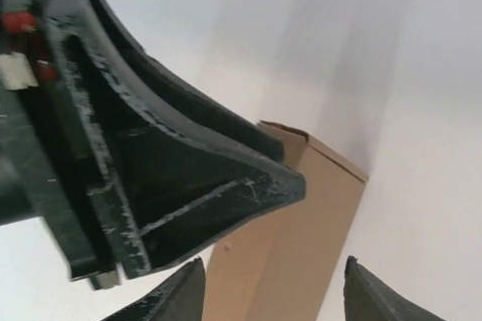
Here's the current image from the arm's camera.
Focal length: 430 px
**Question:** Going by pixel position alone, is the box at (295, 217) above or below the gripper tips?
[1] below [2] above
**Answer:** 2

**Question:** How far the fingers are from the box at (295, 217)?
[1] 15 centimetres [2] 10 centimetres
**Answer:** 2

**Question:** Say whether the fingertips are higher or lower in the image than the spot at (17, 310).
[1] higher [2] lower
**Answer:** 1

